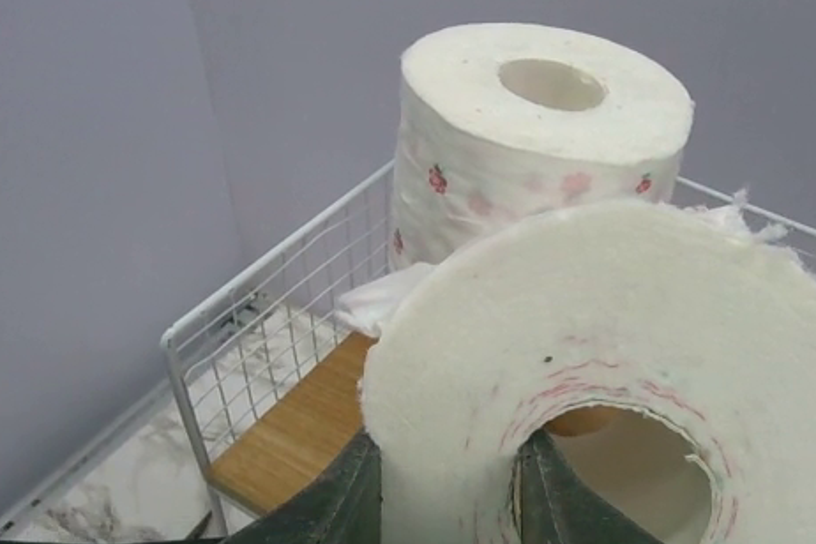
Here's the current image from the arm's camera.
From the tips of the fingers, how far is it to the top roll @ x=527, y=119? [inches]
4.8 inches
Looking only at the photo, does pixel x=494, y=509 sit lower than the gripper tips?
yes
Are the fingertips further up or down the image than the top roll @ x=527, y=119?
down
